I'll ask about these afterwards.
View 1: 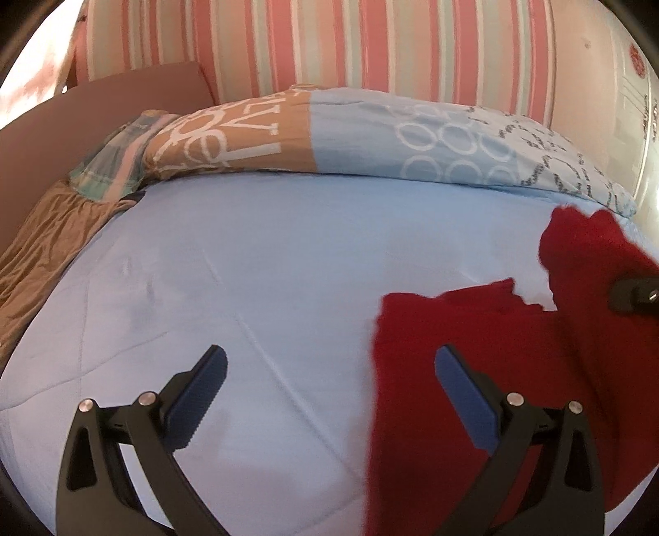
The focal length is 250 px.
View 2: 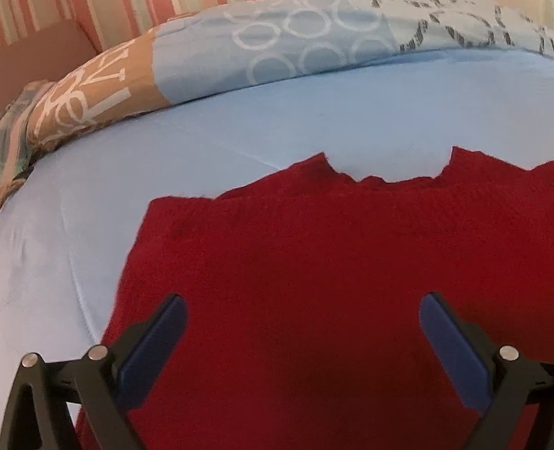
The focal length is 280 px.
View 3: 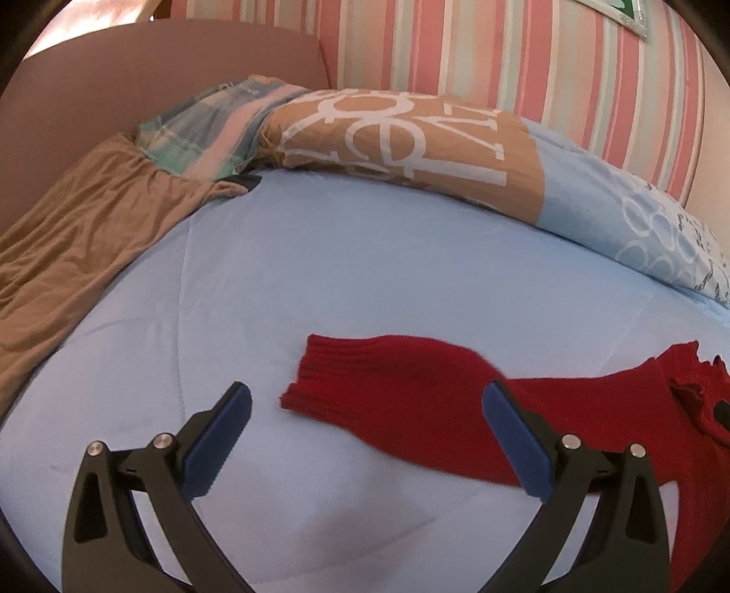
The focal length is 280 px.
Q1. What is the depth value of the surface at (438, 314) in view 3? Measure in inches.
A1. approx. 10.1 in

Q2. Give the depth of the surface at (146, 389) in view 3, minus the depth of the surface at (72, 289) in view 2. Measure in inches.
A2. -3.0 in

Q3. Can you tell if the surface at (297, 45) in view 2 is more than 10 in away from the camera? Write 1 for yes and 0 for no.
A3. 1

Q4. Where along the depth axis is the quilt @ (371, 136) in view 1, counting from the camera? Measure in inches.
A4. approx. 19.1 in

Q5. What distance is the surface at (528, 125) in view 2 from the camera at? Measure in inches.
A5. approx. 9.8 in

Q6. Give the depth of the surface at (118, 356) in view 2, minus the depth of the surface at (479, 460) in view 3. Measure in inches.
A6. -3.0 in

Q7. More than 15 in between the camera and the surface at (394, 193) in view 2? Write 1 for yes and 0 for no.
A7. 0

